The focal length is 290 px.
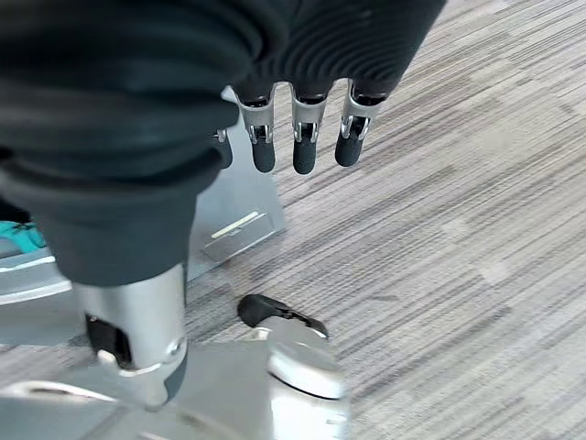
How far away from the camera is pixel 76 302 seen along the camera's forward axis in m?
0.459

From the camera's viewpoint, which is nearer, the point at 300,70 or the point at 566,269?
the point at 300,70

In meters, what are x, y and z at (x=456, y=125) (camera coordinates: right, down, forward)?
(0.423, -0.258, 0.690)

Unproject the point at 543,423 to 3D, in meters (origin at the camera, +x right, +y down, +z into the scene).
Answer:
(0.456, 0.329, 0.487)

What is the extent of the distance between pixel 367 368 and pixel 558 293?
0.395 metres

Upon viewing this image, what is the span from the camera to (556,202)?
0.604 meters

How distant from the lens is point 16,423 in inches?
6.06

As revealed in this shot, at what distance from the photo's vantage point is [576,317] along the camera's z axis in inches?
20.93

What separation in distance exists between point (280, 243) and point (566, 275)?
56.3 cm

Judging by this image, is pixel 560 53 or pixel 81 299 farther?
pixel 560 53

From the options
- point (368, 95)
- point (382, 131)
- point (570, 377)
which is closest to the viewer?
point (368, 95)

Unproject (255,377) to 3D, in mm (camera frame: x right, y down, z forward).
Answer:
(-16, 97, 194)

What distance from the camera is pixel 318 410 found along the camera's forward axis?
8.00 inches

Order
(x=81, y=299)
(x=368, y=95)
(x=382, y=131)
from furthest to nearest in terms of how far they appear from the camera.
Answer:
(x=382, y=131) > (x=368, y=95) > (x=81, y=299)

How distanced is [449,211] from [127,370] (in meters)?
0.678

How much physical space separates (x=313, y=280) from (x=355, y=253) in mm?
105

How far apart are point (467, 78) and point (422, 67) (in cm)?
11.3

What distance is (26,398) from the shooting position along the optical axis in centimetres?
15.9

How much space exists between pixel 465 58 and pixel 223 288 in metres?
0.847

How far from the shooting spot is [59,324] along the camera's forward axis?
49.9 centimetres

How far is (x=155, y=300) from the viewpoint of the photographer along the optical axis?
2.75 inches

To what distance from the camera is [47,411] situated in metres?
0.155

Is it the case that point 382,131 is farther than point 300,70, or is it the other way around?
point 382,131
